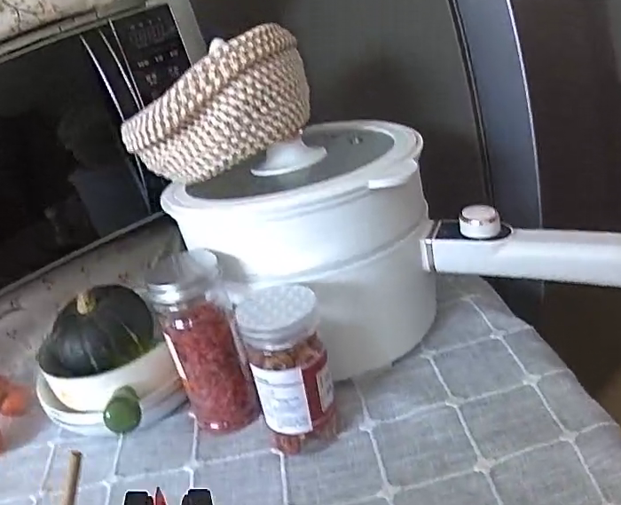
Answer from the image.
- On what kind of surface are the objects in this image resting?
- They are resting on a surface covered with a grey cloth that has a grid of white lines.
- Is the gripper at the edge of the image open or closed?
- It appears to be open.
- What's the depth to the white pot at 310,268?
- Approx. 40.7 centimetres
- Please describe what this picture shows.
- The picture shows a white electric pot with a glass lid and a woven basket resting on top, beside two jars with dried red contents and a dark green squash in a bowl, all on a grey cloth with a microwave behind them.
